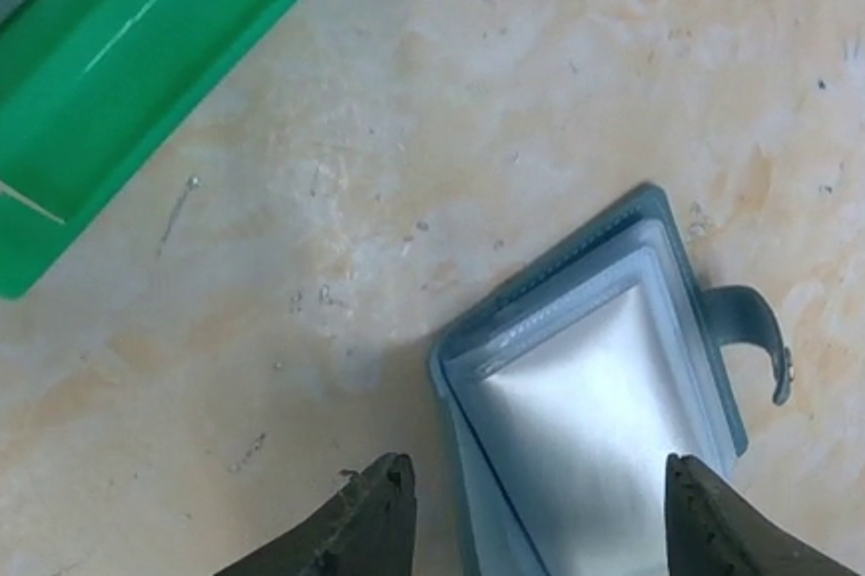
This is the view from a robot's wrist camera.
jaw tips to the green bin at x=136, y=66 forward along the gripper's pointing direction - 34 mm.
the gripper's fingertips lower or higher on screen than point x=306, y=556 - Higher.
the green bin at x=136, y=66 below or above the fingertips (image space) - Above.
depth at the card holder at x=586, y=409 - 233 mm.
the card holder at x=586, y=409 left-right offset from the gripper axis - Right 13 mm.
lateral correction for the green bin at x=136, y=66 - Left 60 mm.
